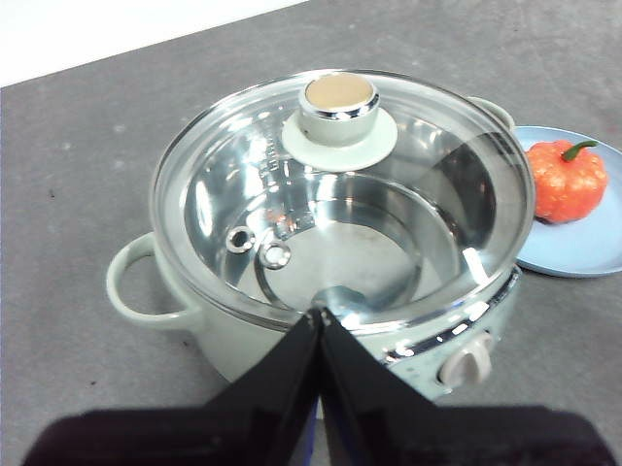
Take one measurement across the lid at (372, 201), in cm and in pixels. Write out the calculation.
Actual size ~ 23.4 cm
Edge pixels: (152, 191), (532, 209)
Size in pixels = sqrt((532 - 152)**2 + (209 - 191)**2) = 380 px
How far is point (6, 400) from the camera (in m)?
0.341
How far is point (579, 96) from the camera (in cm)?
56.2
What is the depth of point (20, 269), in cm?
42.6
